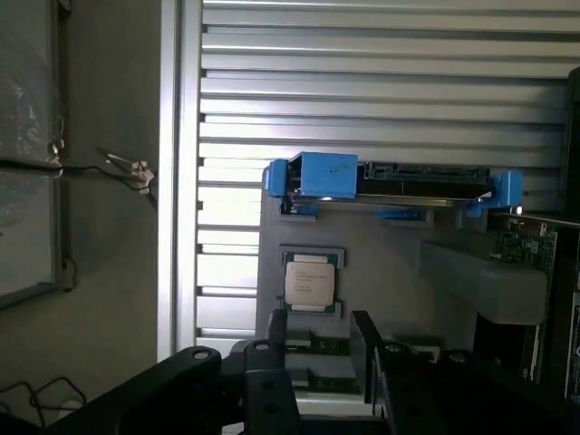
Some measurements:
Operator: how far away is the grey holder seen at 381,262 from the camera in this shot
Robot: Roughly 32.0 centimeters.
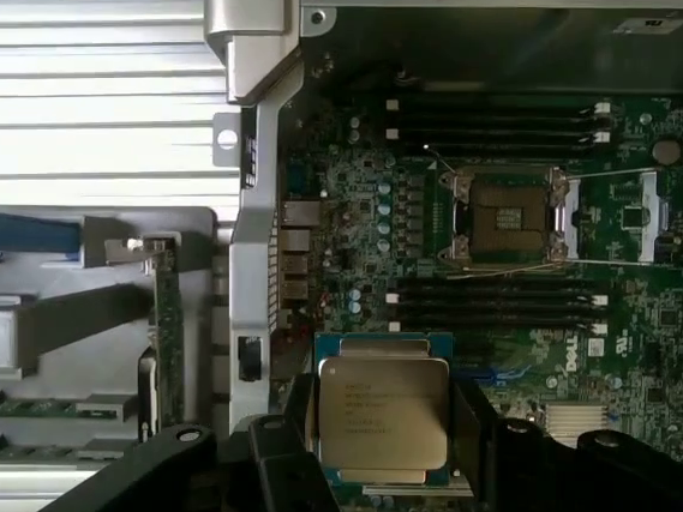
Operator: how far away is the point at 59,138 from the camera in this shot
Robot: Roughly 37.4 centimeters.
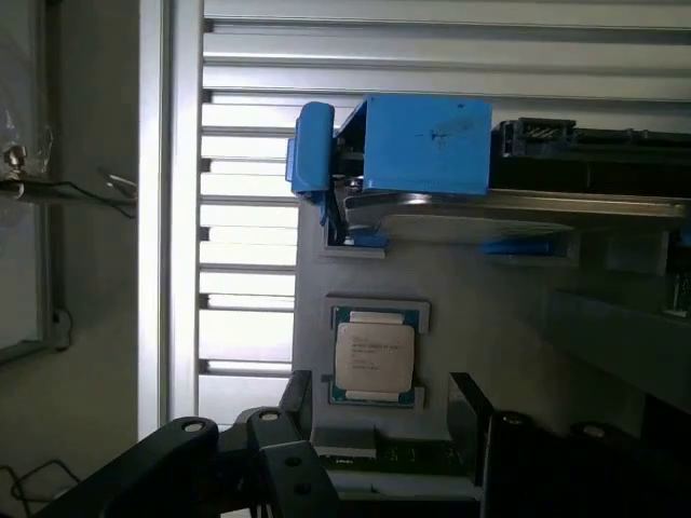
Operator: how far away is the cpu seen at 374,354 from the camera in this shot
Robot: Roughly 23.2 centimeters.
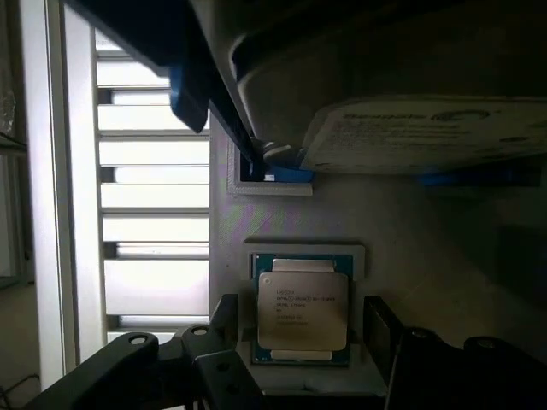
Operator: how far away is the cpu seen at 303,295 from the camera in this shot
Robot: Roughly 15.7 centimeters.
